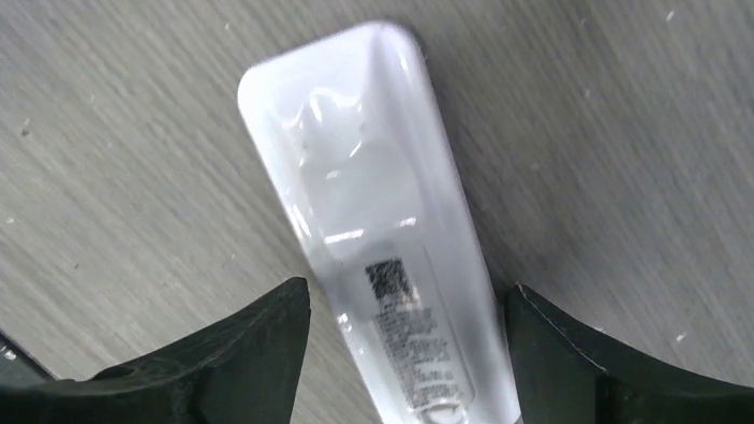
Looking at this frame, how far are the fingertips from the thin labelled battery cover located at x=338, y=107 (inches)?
2.5 in from the fingertips.
